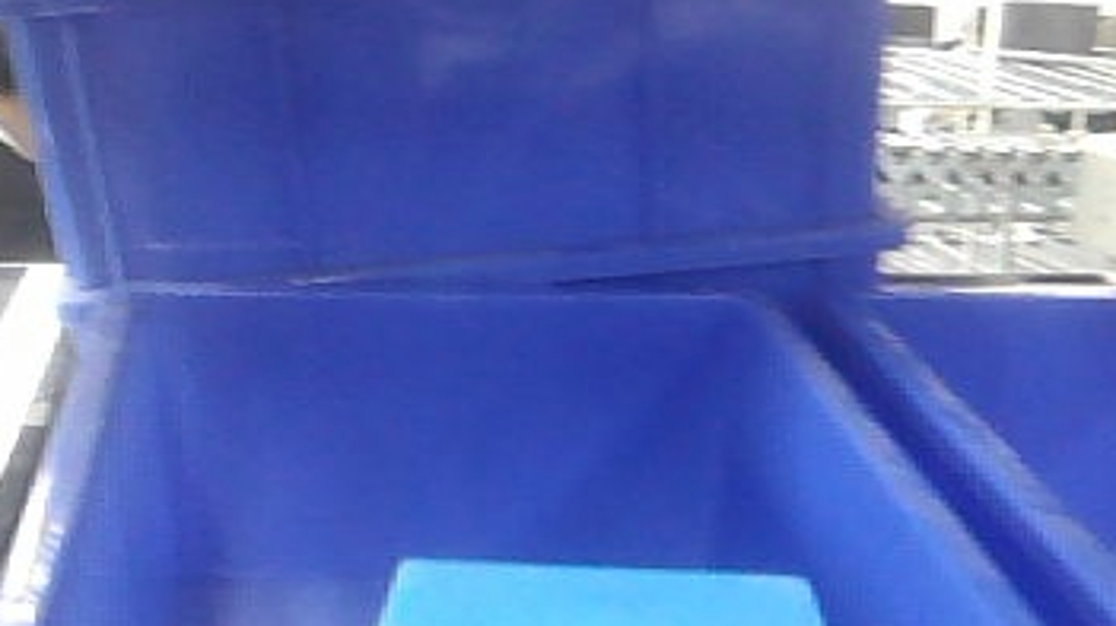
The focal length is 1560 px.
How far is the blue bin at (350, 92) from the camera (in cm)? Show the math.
Physical size ≈ 43.2 cm
Opposite edges: (32, 109), (880, 64)
Size in pixels = √((880 - 32)² + (109 - 64)²) = 849 px
Depth = focal length × physical size / size in pixels = 1560 × 43.2 / 849 = 79.4 cm
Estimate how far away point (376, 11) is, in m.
0.771
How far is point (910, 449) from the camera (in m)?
0.721
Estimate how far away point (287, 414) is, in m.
0.831
